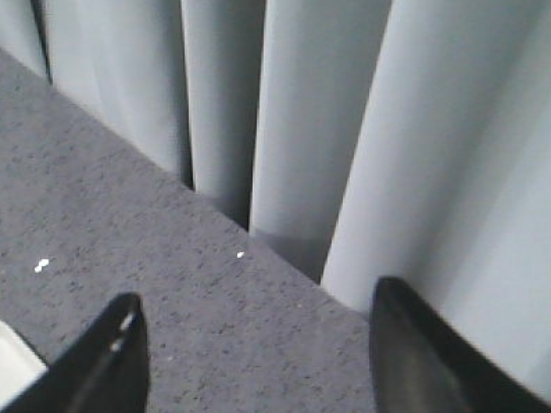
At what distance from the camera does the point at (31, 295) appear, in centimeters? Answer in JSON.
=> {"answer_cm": 52.5}
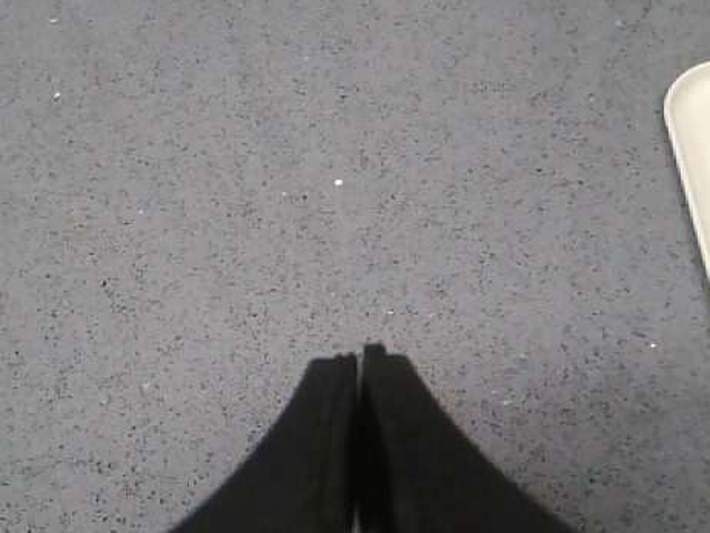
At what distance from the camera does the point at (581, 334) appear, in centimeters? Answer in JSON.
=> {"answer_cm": 39.9}
